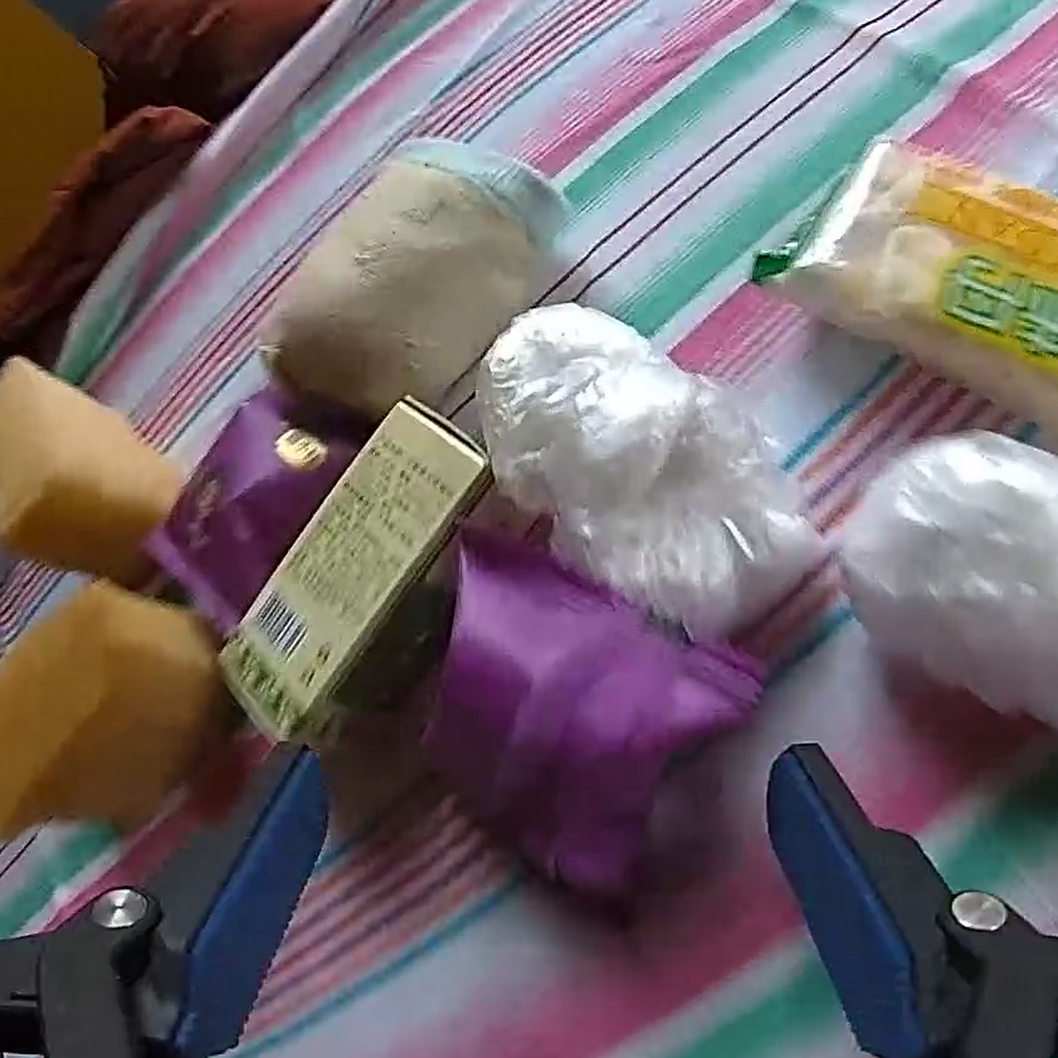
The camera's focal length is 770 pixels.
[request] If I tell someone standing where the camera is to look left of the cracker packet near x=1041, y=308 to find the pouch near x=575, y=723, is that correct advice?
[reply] Yes.
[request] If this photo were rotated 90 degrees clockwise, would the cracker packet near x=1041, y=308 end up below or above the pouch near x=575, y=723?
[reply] Below.
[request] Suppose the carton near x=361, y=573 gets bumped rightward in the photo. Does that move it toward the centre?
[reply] Yes.
